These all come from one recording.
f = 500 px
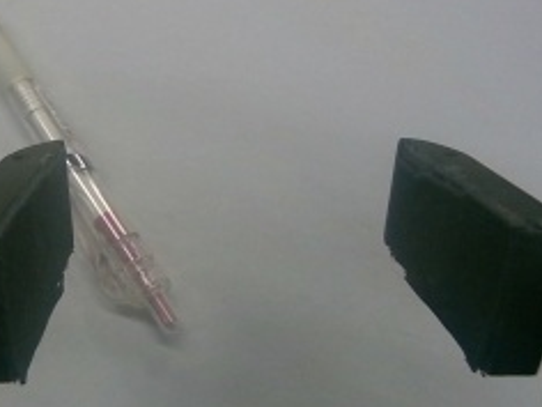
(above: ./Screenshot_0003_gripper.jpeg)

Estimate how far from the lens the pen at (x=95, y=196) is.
15 centimetres

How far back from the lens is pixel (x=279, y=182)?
17 centimetres

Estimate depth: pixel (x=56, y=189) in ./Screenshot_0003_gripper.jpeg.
9 centimetres

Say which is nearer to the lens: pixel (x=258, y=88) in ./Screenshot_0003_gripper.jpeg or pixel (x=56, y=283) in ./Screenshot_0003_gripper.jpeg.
pixel (x=56, y=283) in ./Screenshot_0003_gripper.jpeg

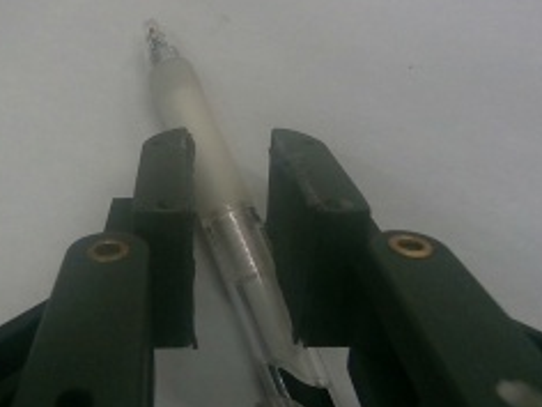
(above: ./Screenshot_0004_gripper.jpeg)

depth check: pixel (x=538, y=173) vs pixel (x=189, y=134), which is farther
pixel (x=538, y=173)

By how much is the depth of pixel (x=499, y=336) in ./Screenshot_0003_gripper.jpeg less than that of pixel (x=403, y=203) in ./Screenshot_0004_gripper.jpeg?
4 centimetres

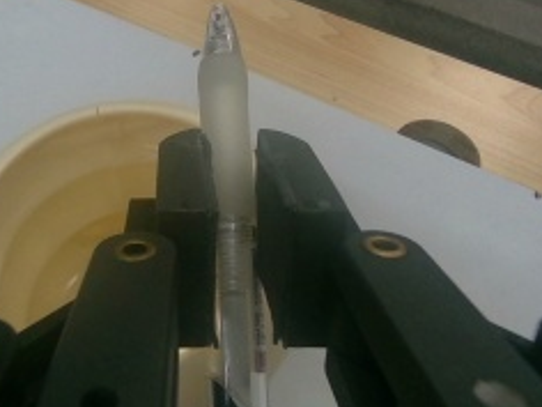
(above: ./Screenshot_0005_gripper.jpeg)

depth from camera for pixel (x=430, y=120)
32 centimetres

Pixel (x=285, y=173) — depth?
9 centimetres

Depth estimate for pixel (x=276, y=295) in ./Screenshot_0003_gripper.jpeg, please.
15 centimetres

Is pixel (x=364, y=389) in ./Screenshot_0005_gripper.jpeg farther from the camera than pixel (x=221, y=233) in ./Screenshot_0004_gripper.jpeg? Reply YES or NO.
NO

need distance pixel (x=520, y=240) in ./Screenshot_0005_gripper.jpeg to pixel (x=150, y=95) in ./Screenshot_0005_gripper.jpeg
20 centimetres

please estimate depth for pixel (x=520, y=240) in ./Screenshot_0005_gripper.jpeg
26 centimetres

